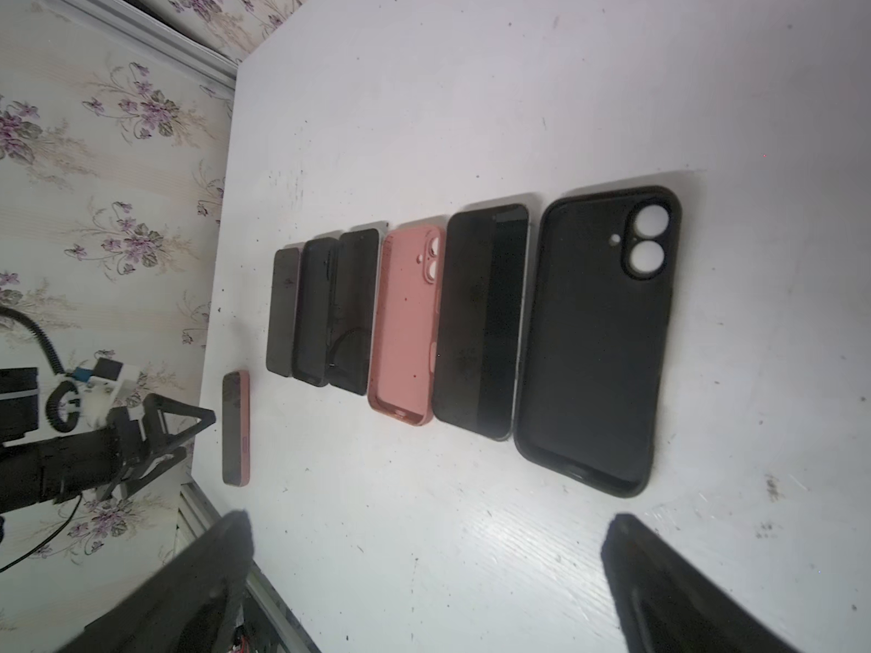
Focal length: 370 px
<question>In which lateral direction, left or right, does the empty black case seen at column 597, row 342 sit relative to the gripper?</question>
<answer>right</answer>
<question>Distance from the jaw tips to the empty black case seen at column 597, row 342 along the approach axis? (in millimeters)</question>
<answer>118 mm</answer>
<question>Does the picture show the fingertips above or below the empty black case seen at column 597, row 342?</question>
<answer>below</answer>
